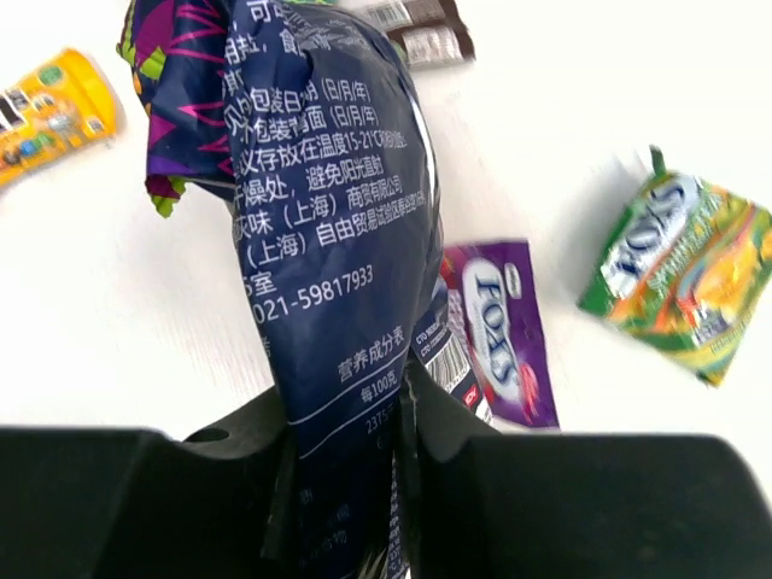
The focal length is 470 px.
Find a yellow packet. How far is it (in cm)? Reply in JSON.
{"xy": [60, 107], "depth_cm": 31.5}
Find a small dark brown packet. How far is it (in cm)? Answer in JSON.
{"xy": [430, 33], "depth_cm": 34.9}
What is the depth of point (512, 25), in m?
0.371
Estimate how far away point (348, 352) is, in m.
0.086
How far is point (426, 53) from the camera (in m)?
0.349
